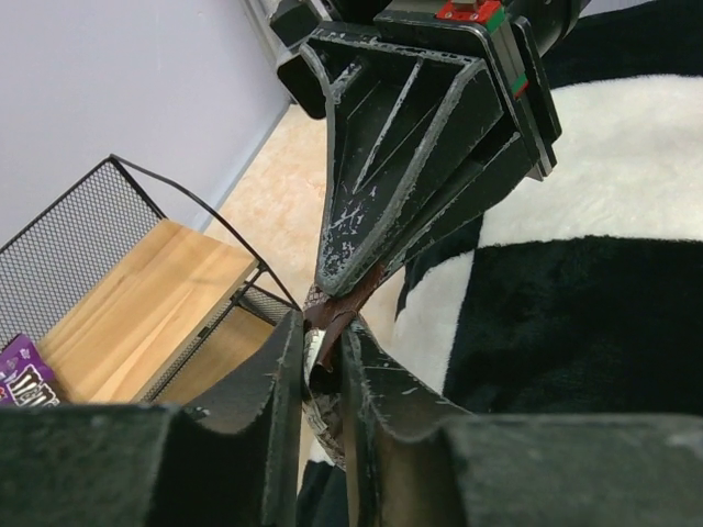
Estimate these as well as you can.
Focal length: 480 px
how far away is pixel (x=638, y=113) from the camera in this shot Roughly 32 centimeters.
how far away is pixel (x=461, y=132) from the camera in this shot Roughly 14 centimeters.
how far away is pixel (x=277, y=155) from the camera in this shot Roughly 80 centimeters.
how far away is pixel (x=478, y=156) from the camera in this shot Roughly 16 centimeters.
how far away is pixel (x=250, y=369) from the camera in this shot Roughly 10 centimeters.
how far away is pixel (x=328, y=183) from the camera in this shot Roughly 17 centimeters.
